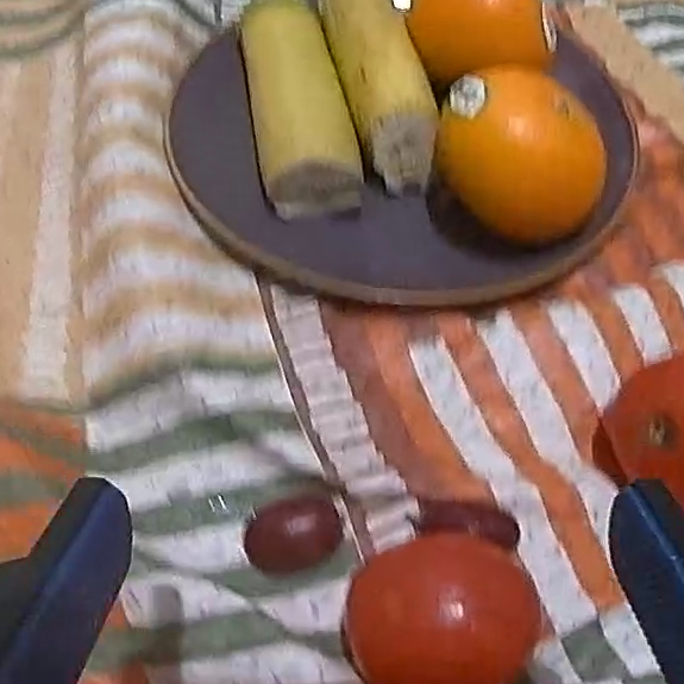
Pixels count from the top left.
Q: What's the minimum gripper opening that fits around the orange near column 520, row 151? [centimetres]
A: Around 6.6 centimetres.
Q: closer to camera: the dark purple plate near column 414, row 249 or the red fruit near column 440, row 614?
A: The red fruit.
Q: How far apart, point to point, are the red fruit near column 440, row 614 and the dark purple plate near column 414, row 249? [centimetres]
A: Around 13.9 centimetres.
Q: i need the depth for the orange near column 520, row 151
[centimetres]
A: Around 23.5 centimetres.
